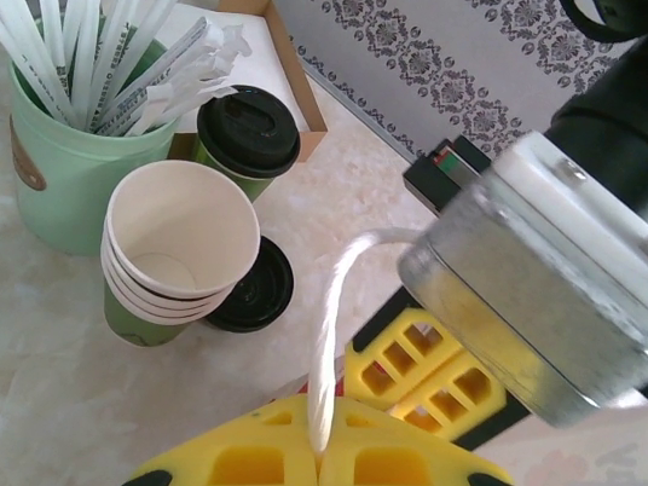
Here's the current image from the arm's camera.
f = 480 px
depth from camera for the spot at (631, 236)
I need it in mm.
93 millimetres
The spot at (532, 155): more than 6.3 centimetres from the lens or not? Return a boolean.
True
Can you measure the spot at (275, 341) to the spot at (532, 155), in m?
0.366 metres
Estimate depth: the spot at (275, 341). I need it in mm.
438 millimetres
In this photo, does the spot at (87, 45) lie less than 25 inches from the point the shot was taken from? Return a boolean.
True
